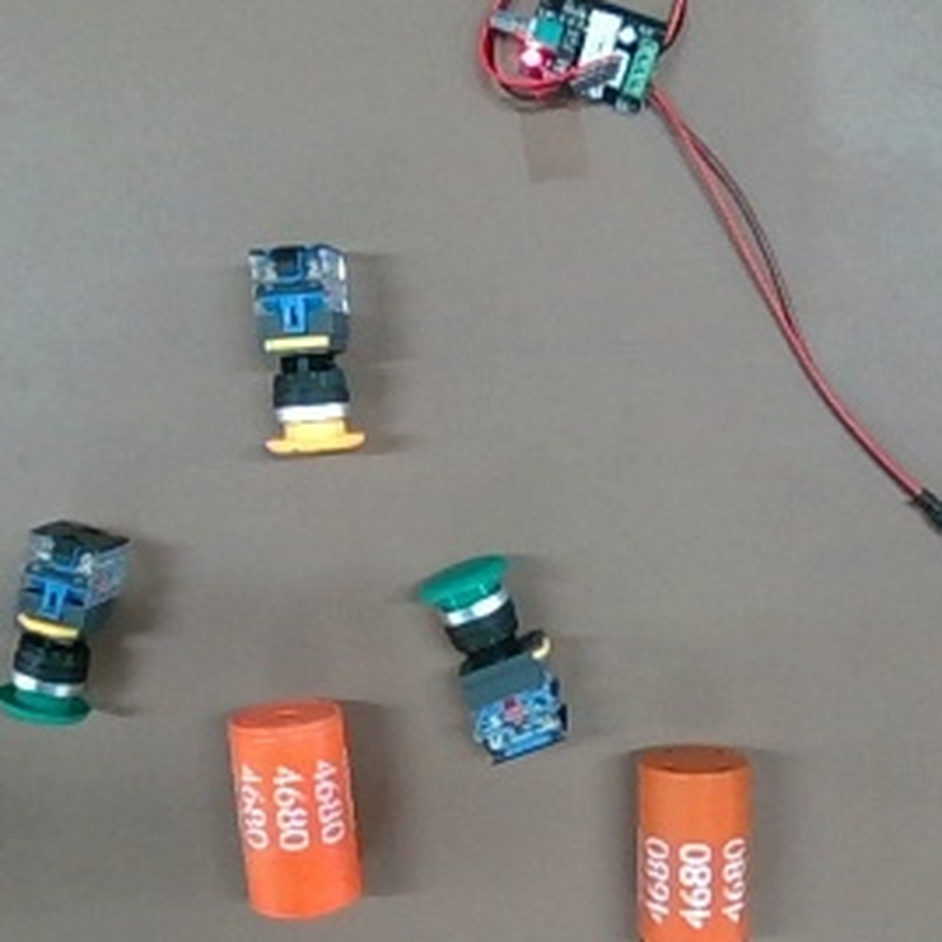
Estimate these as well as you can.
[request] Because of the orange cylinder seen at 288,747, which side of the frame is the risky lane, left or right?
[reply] left
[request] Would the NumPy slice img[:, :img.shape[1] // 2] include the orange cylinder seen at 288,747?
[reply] yes
